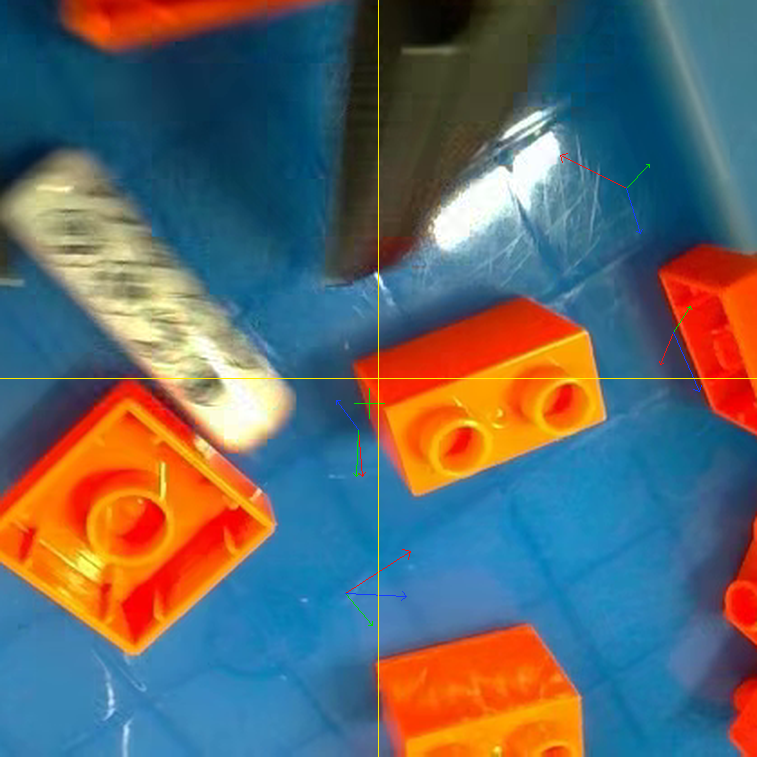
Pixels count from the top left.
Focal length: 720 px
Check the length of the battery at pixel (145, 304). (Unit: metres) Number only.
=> 0.052
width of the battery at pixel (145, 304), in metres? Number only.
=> 0.015
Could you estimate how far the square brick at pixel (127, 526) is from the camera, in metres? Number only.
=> 0.119
